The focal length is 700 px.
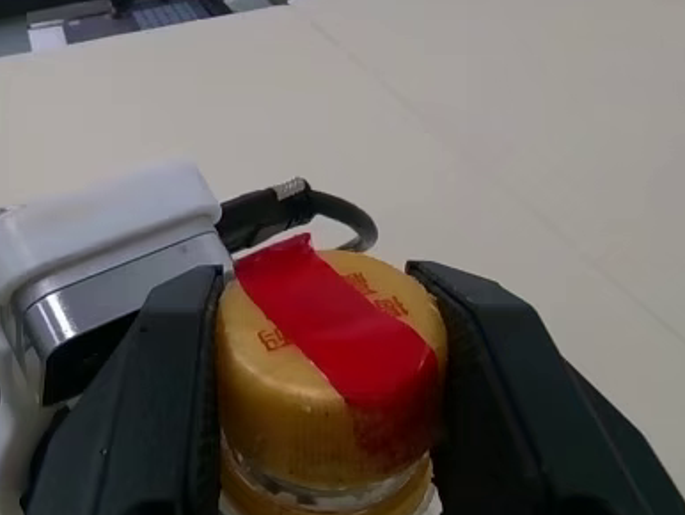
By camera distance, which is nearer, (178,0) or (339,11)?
(339,11)

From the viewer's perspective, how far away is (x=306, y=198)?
0.19 meters

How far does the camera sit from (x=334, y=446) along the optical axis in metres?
0.08

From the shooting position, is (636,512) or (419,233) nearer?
(636,512)

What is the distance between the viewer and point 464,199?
0.49m

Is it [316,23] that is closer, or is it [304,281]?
[304,281]

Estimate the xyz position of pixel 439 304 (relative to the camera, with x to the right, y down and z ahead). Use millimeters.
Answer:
(12, 6, 91)

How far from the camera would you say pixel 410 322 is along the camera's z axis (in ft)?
0.28

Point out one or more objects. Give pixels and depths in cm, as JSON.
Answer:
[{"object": "cap", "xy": [330, 368], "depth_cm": 7.9}]

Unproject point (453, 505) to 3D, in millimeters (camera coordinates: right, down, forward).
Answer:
(12, 28, 85)

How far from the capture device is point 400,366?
0.263 feet

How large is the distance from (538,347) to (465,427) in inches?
0.47

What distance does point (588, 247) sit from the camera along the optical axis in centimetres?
45.2

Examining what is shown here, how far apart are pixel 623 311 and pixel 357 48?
1.332ft

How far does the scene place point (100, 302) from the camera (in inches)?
4.74

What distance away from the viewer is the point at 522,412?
70 millimetres
